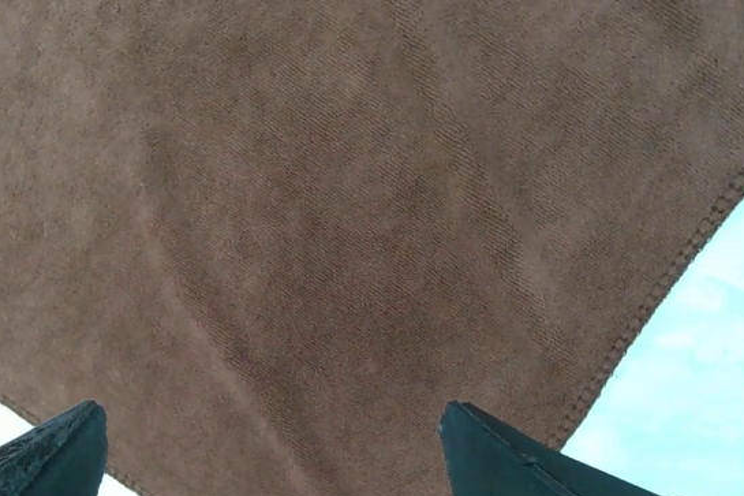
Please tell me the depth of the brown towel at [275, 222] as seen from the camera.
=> ~22.8 cm
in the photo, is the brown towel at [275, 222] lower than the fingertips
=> no
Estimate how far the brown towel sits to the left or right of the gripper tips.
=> 0.3 cm to the left
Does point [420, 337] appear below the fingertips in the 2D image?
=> no
